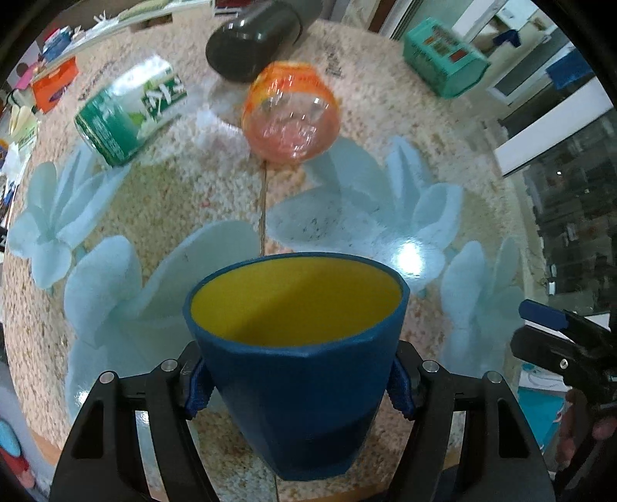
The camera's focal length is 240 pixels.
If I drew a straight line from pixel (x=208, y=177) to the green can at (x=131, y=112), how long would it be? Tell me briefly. 3.1 inches or so.
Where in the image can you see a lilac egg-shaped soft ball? I can't find the lilac egg-shaped soft ball in this picture.
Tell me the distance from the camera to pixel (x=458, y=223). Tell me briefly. 7.8 inches from the camera.
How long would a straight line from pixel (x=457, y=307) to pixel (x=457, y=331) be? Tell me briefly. Around 0.9 inches, point to point.
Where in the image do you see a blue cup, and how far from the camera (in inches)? (x=301, y=386), 2.0 inches
